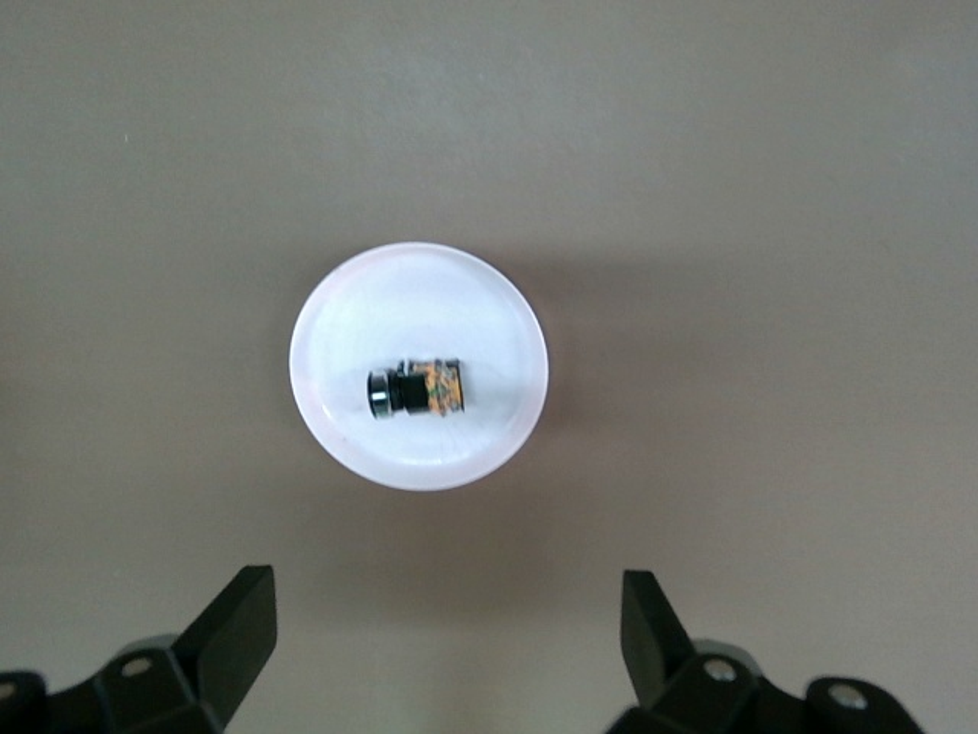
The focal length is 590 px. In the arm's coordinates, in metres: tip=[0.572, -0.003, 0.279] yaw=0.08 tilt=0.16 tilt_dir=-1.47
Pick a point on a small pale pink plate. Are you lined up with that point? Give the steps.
Small pale pink plate: pixel (460, 306)
Spot straight below the gripper: (472, 348)
Error right in the image ≈ -0.007 m
Error up in the image ≈ 0.032 m
Image right, in the arm's axes = (cos(yaw), sin(yaw)) = (cos(0.08), sin(0.08)) = (0.997, 0.080)
Image up, in the arm's axes = (-sin(yaw), cos(yaw)) = (-0.080, 0.997)
Move = error right · image right + error up · image up = -0.007 · (0.997, 0.080) + 0.032 · (-0.080, 0.997) = (-0.010, 0.031) m
New position = tip + move = (0.572, -0.003) + (-0.010, 0.031) = (0.562, 0.028) m
Distance to move = √((-0.010)² + 0.031²) = 0.033 m
Lined up (within 0.02 m)? 0.033 ≥ 0.02, so no
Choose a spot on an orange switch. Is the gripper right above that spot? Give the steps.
Orange switch: pixel (416, 390)
Spot straight below the gripper: (472, 348)
Error right in the image ≈ -0.039 m
Error up in the image ≈ -0.023 m
Image right, in the arm's axes = (cos(yaw), sin(yaw)) = (cos(0.08), sin(0.08)) = (0.997, 0.080)
Image up, in the arm's axes = (-sin(yaw), cos(yaw)) = (-0.080, 0.997)
Move = error right · image right + error up · image up = -0.039 · (0.997, 0.080) + (-0.023) · (-0.080, 0.997) = (-0.037, -0.026) m
New position = tip + move = (0.572, -0.003) + (-0.037, -0.026) = (0.535, -0.029) m
Distance to move = √((-0.037)² + (-0.026)²) = 0.045 m
Lined up (within 0.02 m)? 0.045 ≥ 0.02, so no
